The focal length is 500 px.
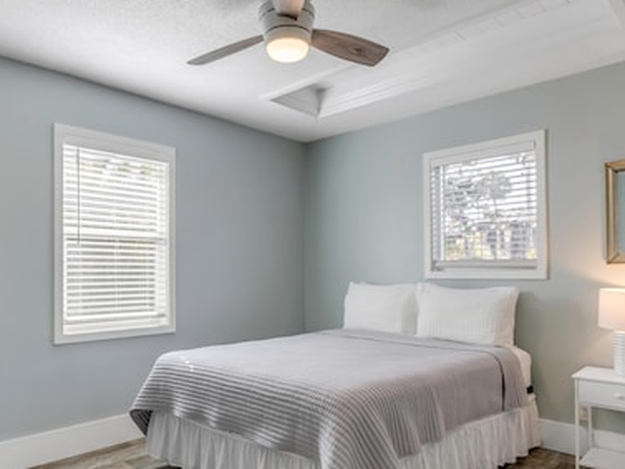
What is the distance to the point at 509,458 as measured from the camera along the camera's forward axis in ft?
10.4

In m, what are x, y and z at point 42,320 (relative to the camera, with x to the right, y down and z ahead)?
(-1.79, 0.57, 3.18)

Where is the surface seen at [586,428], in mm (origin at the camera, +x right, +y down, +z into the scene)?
(1808, 1299, 3352)

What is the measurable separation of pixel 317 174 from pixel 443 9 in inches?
99.0

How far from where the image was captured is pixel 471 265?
4.02 m

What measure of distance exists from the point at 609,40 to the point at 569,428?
2.45m

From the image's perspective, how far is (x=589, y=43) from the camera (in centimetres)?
319

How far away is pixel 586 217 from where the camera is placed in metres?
3.51

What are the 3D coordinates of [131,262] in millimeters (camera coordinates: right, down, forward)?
(-1380, 222, 3726)

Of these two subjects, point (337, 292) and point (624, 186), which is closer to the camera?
point (624, 186)

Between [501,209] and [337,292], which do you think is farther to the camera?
[337,292]

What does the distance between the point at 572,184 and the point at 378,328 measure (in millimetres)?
1726

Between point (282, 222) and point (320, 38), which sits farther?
point (282, 222)

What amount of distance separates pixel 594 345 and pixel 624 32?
1.91 metres

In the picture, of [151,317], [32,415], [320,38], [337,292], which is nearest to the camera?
[320,38]

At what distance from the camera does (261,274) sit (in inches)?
186

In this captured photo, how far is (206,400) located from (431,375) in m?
1.21

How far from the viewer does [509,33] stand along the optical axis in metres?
3.30

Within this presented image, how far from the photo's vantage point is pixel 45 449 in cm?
308

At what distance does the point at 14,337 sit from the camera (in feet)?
9.96

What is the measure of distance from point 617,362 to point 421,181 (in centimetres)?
197

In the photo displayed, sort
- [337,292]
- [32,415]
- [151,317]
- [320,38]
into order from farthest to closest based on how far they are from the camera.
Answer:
[337,292] > [151,317] > [32,415] > [320,38]

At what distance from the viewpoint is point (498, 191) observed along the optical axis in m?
3.94
